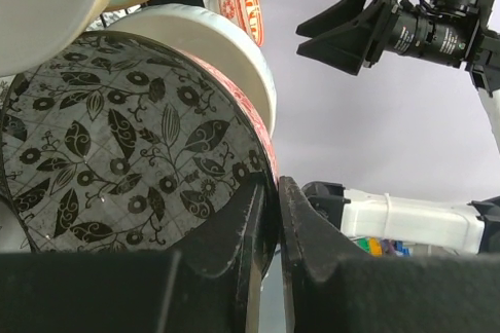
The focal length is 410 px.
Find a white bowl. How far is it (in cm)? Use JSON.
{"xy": [190, 29], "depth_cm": 21.3}
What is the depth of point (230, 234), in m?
0.088
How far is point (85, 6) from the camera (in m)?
0.104
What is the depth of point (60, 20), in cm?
10.7
